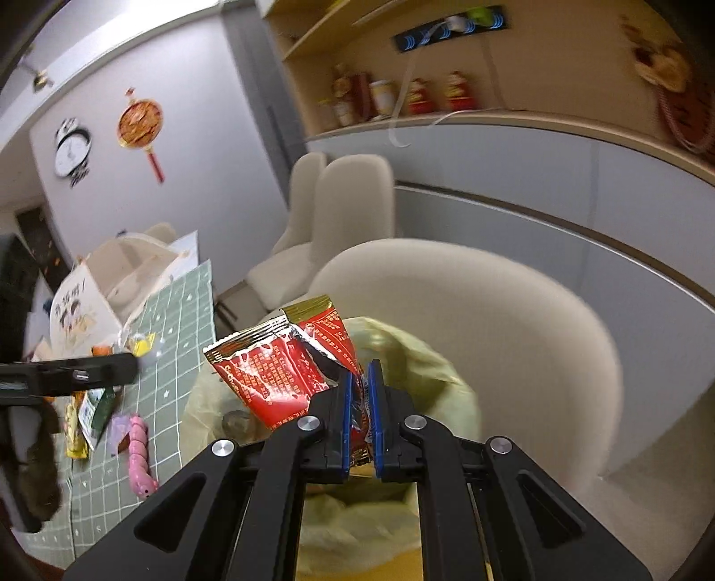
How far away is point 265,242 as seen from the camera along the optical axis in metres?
2.183

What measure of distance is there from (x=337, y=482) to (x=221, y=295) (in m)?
2.394

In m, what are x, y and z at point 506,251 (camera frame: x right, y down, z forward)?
(0.360, -0.119, 0.591)

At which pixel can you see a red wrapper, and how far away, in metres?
(277, 375), 0.124 metres

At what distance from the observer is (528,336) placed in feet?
0.572

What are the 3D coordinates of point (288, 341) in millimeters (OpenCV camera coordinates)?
(-34, 20, 131)

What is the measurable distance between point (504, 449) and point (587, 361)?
0.140 m

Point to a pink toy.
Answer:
(140, 452)

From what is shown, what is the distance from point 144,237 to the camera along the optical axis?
753 millimetres

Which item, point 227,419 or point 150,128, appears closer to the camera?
point 227,419

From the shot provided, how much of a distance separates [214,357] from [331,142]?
1.112 metres

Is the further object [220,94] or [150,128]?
[220,94]

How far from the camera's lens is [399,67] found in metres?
0.786

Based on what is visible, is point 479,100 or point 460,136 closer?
point 460,136

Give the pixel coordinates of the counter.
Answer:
(178, 313)

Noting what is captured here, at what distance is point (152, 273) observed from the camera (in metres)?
0.760

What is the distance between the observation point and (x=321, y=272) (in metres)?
0.316

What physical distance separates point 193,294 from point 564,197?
2.706ft

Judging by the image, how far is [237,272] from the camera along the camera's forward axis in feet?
7.121

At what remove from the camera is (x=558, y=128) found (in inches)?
12.59

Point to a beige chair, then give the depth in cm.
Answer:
(513, 322), 18.3 cm
